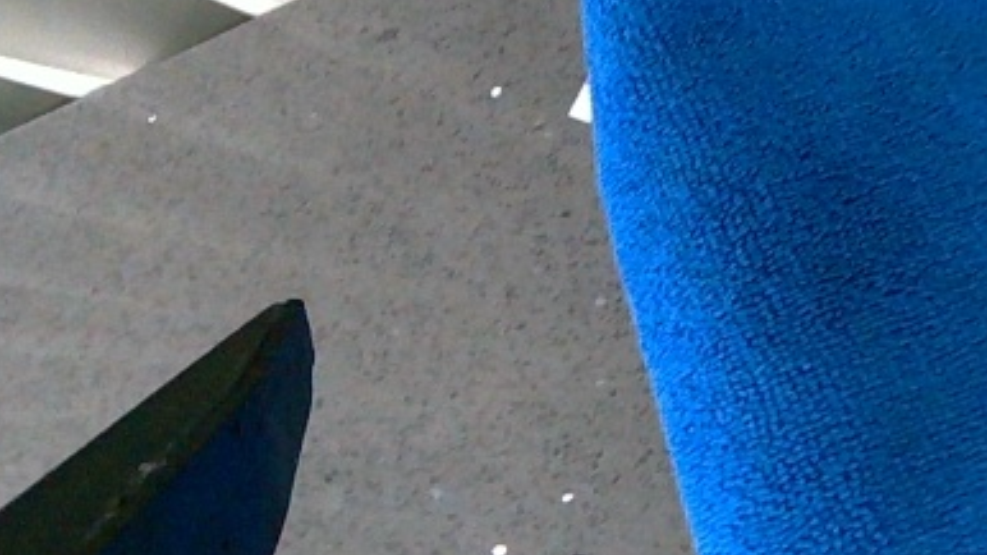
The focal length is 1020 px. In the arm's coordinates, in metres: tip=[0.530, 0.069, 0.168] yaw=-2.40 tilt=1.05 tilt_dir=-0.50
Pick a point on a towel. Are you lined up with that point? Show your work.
Towel: pixel (875, 297)
Going straight down, the gripper lands at: (926, 459)
Gap right in the picture: about -0.006 m
Gap up in the picture: about 0.029 m
Picture right, in the arm's axes = (cos(yaw), sin(yaw)) = (cos(-2.40), sin(-2.40)) = (-0.737, -0.675)
Picture up, in the arm's axes = (-sin(yaw), cos(yaw)) = (0.675, -0.737)
Move = gap right * picture right + gap up * picture up = -0.006 * (-0.737, -0.675) + 0.029 * (0.675, -0.737) = (0.024, -0.017) m
Target = tip + move = (0.530, 0.069) + (0.024, -0.017) = (0.554, 0.052) m
Length of the move = sqrt(0.024^2 + (-0.017)^2) = 0.029 m
Lined up (within 0.02 m)? 0.029 >= 0.02, so no
